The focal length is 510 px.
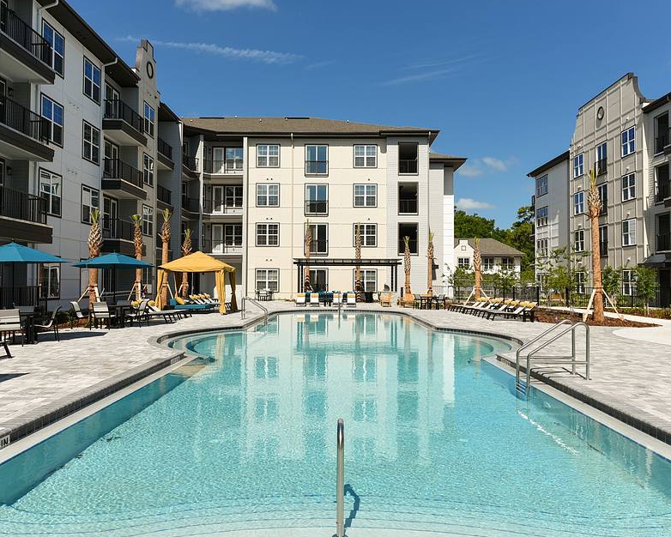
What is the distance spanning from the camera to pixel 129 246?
94.7 feet

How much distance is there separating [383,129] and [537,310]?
21048mm

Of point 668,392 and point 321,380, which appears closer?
point 668,392

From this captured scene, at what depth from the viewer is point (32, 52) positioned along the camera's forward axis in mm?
21046

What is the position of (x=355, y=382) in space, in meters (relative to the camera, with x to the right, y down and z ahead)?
(0.40, 2.26, 10.05)

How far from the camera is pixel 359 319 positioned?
2560cm

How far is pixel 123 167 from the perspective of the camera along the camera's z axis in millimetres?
29301

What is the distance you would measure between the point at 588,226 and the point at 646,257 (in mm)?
8019

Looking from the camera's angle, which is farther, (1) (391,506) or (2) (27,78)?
(2) (27,78)

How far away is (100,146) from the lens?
28.0 metres

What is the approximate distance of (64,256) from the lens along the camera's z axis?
24329mm

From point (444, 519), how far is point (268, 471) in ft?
6.40

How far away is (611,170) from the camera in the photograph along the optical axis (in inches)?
1575

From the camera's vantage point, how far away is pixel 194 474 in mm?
5231

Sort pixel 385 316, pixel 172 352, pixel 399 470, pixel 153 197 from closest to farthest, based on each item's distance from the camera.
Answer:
pixel 399 470 → pixel 172 352 → pixel 385 316 → pixel 153 197

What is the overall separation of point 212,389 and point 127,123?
959 inches

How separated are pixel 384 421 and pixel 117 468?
3561 millimetres

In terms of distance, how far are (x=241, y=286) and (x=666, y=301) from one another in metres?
31.6

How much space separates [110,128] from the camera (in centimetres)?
2807

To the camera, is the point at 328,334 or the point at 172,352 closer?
the point at 172,352

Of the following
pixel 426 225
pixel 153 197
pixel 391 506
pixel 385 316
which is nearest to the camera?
pixel 391 506

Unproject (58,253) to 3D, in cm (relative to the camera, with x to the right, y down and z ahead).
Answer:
(-1296, -70, 2369)

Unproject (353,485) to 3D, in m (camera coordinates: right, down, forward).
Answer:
(0.17, 2.15, 4.99)
